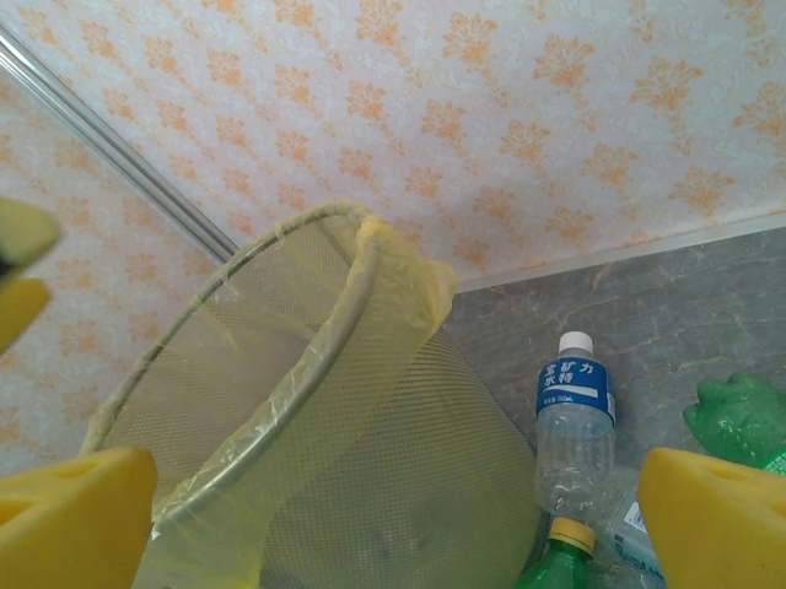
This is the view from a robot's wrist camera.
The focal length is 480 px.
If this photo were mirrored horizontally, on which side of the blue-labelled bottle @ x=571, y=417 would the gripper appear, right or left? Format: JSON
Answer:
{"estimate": "right"}
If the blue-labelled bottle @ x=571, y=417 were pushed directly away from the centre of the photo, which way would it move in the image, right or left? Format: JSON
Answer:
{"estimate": "right"}
